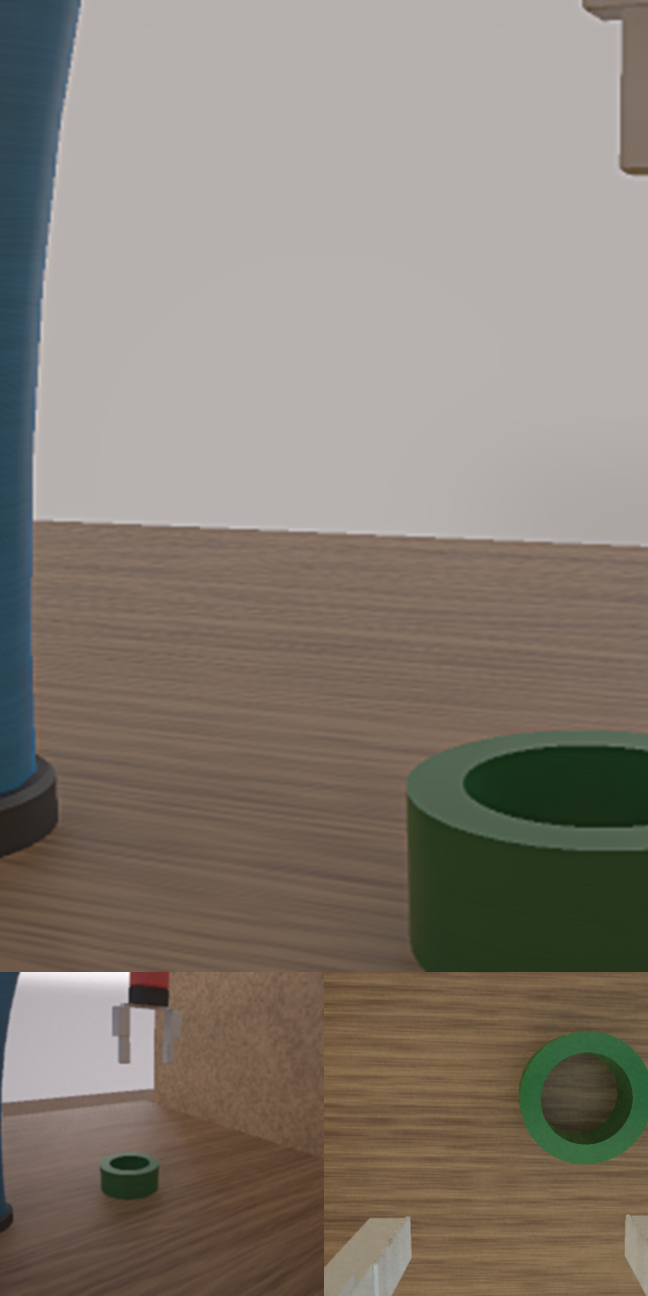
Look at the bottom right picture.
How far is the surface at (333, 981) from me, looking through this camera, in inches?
Looks like 14.4 in.

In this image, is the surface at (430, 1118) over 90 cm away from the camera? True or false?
false

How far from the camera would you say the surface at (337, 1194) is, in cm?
Maybe 40.5 cm.

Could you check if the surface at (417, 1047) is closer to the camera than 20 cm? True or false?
false

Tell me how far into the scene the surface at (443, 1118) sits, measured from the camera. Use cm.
I'd say 38.6 cm.

